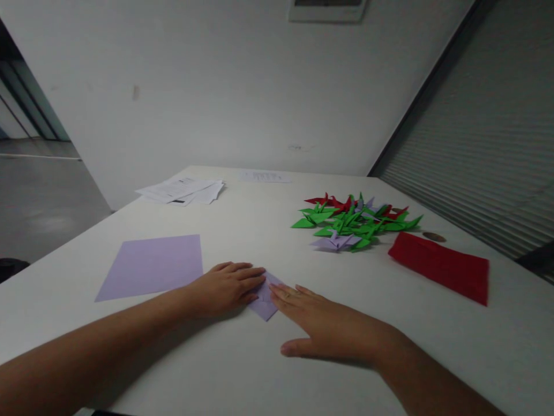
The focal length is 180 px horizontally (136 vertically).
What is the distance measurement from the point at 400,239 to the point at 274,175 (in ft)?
2.18

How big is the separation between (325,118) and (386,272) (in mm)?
1110

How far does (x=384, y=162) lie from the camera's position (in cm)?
119.5

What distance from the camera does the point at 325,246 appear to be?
520 millimetres

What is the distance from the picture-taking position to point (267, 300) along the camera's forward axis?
0.36 m

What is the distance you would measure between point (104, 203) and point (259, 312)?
1592 millimetres

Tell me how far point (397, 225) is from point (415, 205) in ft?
1.11

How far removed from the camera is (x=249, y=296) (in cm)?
33.4

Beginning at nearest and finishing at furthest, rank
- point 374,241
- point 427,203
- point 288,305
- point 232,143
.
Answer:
point 288,305
point 374,241
point 427,203
point 232,143

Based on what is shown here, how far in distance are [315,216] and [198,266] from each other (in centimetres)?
39.5

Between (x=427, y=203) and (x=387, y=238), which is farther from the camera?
(x=427, y=203)

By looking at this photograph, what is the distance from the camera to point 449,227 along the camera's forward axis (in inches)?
29.80

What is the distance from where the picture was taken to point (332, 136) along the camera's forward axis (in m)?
1.18

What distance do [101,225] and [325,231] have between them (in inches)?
25.60

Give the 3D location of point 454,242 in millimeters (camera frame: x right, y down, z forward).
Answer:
(508, 134, 648)

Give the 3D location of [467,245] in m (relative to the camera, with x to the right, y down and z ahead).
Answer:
(0.531, 0.141, 0.637)

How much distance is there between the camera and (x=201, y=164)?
1081 mm

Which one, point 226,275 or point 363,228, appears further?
point 363,228

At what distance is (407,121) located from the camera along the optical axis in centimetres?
107.7

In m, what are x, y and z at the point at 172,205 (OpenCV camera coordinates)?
(-0.377, -0.010, 0.597)

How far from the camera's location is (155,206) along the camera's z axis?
1.879 ft

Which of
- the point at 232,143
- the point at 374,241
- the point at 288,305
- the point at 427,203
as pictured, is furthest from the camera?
the point at 232,143
